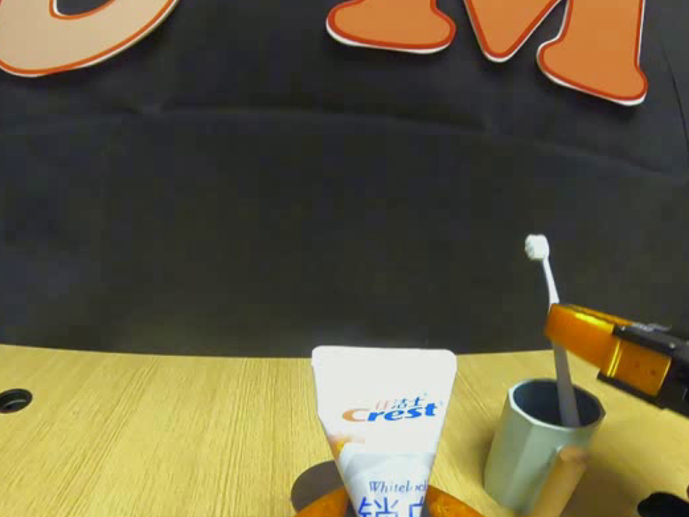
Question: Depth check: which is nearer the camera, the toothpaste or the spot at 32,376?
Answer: The toothpaste

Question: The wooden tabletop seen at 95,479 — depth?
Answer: 11.0in

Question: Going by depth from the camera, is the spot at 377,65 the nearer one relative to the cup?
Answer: Nope

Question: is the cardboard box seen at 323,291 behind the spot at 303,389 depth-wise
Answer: No cardboard box in view

